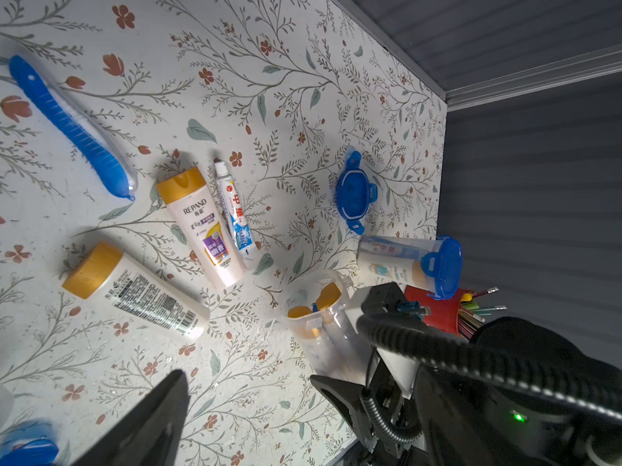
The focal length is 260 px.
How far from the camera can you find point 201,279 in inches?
10.89

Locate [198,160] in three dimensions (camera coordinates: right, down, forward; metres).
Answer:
(-0.117, -0.070, 0.264)

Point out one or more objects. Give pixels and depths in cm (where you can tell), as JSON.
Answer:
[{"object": "red cup", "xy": [435, 312]}, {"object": "lidded jar", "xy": [406, 263], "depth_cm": 40.9}]

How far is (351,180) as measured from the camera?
442mm

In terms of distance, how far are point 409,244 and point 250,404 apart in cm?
31.5

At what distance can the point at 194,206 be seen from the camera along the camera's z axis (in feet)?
0.788

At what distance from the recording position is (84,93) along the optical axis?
19.8 centimetres

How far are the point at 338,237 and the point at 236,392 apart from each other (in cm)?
25.4

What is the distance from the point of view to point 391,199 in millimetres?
545

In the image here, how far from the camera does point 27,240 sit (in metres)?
0.182

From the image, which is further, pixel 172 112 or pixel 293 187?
pixel 293 187

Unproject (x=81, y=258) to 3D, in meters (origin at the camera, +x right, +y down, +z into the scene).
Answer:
(-0.188, 0.019, 0.204)

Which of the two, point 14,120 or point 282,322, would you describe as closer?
point 14,120

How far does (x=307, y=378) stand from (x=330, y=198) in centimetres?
26.7

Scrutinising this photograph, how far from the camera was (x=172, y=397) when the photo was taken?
82mm

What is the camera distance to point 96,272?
0.633 ft

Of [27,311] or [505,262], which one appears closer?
[27,311]

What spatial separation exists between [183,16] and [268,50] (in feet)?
0.326
